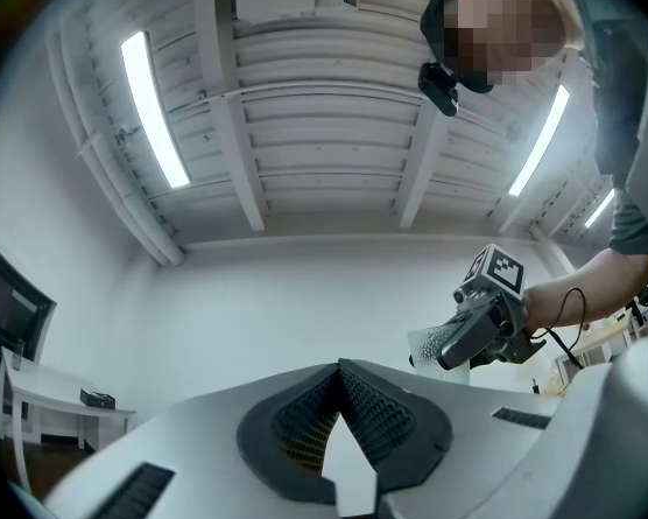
The spot at pixel (303, 179) to the spot at pixel (266, 159), how far? [m] Format: JSON
=> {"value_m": 0.38}
Kindly provide the distance between the spot at pixel (493, 212) and the spot at pixel (350, 211). [m] Format: JSON
=> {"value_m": 1.95}
Tell me: the spot at pixel (350, 211) or the spot at pixel (303, 179), which is nearer the camera? Format: JSON
=> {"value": "spot at pixel (303, 179)"}
Which is nearer to us in this shot, the spot at pixel (493, 212) or the spot at pixel (229, 165)? Format: JSON
=> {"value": "spot at pixel (229, 165)"}
How much distance lies between the spot at pixel (479, 190) and the spot at pixel (229, 165), point to point? [m] Format: JSON
=> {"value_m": 2.54}
